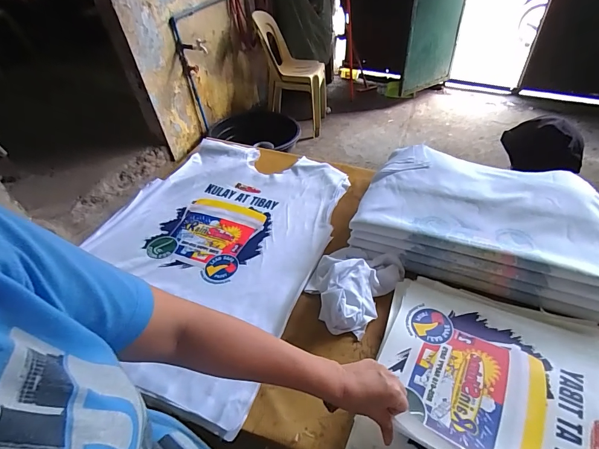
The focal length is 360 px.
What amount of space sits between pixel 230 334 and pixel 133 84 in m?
2.250

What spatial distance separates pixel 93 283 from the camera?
0.898ft

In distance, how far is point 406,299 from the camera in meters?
0.699

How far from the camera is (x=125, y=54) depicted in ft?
6.867

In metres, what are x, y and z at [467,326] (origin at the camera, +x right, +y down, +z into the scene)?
(0.317, 0.191, 0.650)

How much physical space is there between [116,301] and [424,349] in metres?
0.519

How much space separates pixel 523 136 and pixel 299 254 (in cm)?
73.8

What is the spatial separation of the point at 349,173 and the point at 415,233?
0.359 meters

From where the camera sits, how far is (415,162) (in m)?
0.904

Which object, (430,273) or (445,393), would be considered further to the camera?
(430,273)

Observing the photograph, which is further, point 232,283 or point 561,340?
point 232,283

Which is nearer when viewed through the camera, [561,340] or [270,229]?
[561,340]

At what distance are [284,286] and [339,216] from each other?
249 mm

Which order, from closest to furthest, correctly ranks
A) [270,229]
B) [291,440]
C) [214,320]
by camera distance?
[214,320] → [291,440] → [270,229]

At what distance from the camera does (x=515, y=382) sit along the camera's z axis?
57.1cm

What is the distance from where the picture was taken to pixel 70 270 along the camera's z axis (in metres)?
0.260

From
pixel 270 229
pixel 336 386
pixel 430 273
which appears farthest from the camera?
pixel 270 229

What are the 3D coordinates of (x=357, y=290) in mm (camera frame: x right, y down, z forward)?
(116, 130, 695)

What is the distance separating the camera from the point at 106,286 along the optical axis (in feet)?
0.936

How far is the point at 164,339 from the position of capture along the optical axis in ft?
1.181

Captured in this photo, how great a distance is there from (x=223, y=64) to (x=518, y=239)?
96.74 inches

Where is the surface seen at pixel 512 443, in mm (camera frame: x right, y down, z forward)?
(312, 321, 501)

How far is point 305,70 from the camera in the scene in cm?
258.7
